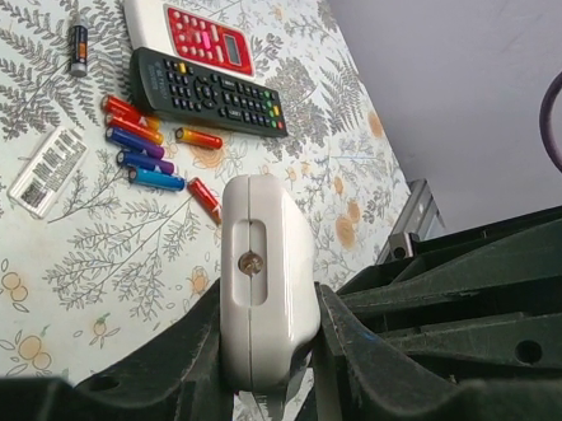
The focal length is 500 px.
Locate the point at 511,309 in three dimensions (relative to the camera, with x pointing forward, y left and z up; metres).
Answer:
(0.184, -0.086, -0.037)

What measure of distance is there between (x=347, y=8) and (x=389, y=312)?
2.110ft

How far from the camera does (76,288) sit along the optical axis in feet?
0.947

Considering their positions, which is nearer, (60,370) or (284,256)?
(284,256)

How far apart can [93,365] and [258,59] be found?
343 mm

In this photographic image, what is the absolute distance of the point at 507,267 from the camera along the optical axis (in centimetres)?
17.8

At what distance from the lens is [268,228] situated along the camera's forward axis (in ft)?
0.344

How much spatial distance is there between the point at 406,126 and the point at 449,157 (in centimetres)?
8.1

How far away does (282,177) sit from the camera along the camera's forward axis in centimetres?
49.3

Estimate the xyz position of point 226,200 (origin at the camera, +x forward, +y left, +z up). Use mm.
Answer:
(109, 12, 2)

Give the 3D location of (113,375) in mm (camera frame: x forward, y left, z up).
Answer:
(79, 27, -27)

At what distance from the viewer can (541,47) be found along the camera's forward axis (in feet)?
2.130

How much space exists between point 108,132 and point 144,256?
8.5cm

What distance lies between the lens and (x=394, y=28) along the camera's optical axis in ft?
2.341

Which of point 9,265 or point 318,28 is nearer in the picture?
point 9,265

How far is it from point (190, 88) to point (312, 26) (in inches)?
11.95

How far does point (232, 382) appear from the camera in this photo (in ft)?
0.338

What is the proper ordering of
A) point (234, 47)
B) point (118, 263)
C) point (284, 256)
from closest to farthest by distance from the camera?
point (284, 256) < point (118, 263) < point (234, 47)

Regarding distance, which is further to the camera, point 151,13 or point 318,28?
point 318,28

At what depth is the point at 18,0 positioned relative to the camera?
1.008 ft

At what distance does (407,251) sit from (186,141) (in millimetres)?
218

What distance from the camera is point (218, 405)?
9.9 centimetres

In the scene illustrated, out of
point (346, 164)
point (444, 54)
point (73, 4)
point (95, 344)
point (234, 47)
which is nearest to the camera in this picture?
point (95, 344)
